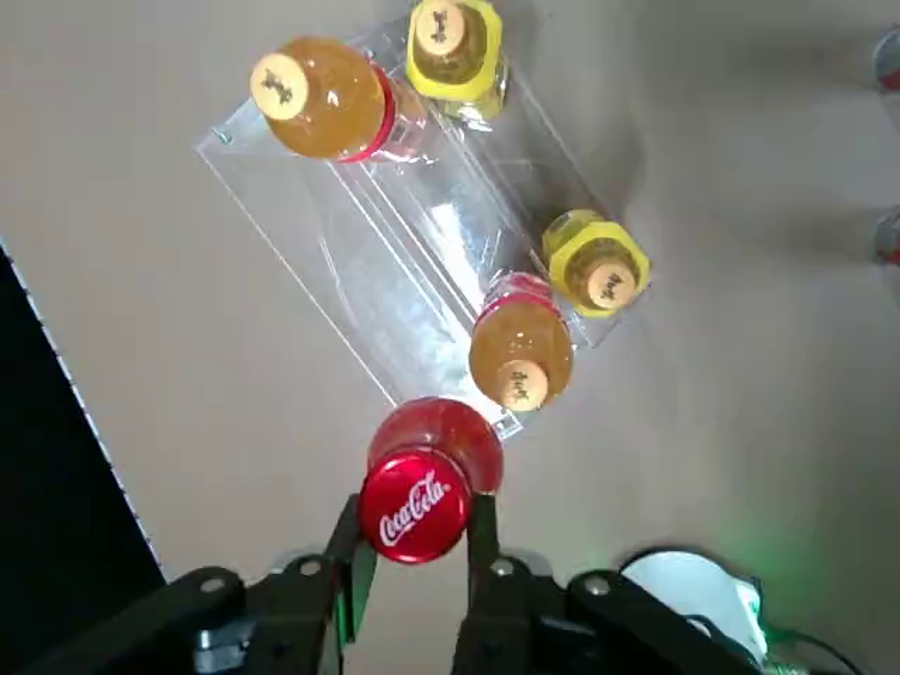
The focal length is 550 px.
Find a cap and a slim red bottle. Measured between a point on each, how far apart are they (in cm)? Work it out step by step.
Cap: at (416, 495), depth: about 13.3 cm
Slim red bottle: at (436, 453), depth: about 13.5 cm
Difference in the image plane: about 1.1 cm
Depth difference = 13.5 - 13.3 = 0.2 cm
Distance = sqrt(difference in the image plane^2 + depth difference^2) = sqrt(1.1^2 + 0.2^2) = 1.1 cm
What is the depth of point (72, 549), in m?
0.673
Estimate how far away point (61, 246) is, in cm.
62.6
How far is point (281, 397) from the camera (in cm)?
64.8
